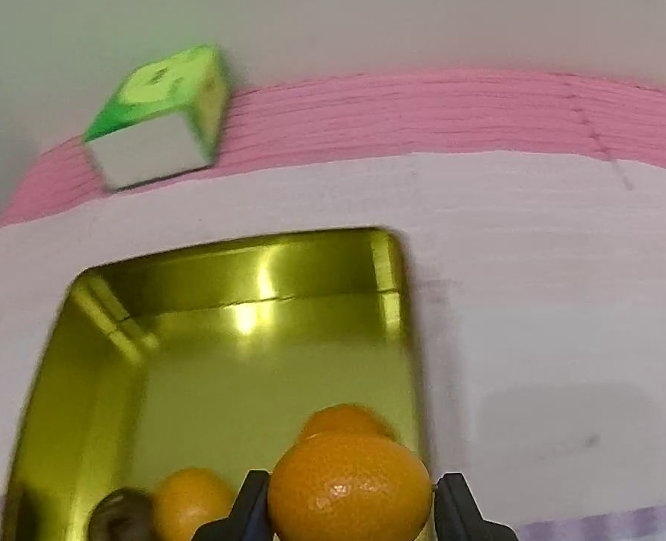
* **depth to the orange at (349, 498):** 3.5 in.
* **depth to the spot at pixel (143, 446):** 7.8 in.
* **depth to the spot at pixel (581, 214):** 10.1 in.
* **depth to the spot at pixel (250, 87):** 16.5 in.
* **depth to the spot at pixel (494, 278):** 9.1 in.
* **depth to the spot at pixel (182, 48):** 15.3 in.
